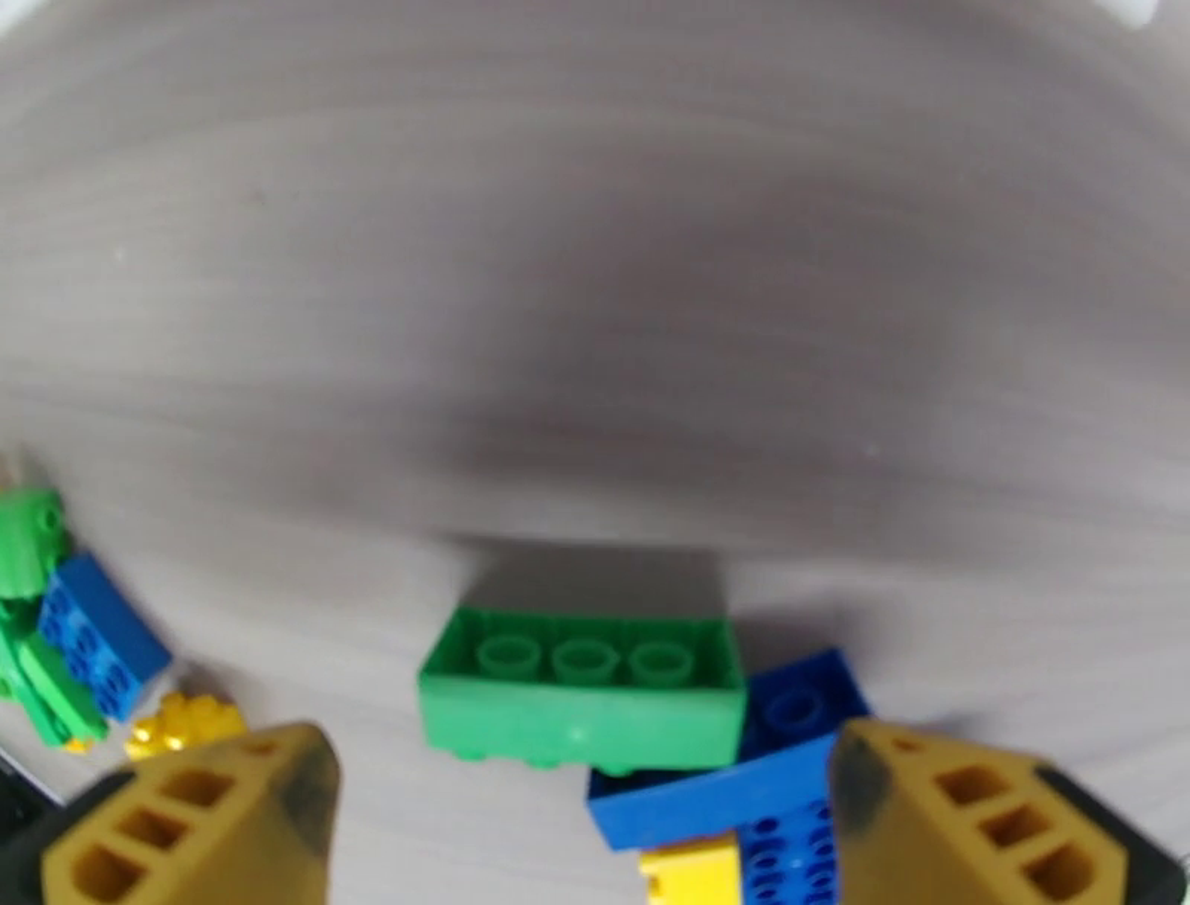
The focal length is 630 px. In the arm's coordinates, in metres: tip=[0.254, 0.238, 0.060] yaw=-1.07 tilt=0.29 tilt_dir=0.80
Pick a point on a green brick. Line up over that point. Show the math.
Green brick: at (585, 683)
Going straight down, the gripper lands at: (610, 703)
Gap right in the image ≈ -0.004 m
Gap up in the image ≈ 0.002 m
Image right, in the arm's axes = (cos(yaw), sin(yaw)) = (cos(-1.07), sin(-1.07)) = (0.480, -0.877)
Image up, in the arm's axes = (-sin(yaw), cos(yaw)) = (0.877, 0.480)
Move = gap right * image right + gap up * image up = -0.004 * (0.480, -0.877) + 0.002 * (0.877, 0.480) = (0.000, 0.004) m
New position = tip + move = (0.254, 0.238) + (0.000, 0.004) = (0.254, 0.242) m
Distance to move = sqrt(0.000^2 + 0.004^2) = 0.004 m
Lined up to begin with (within 0.02 m)? 0.004 < 0.02, so yes
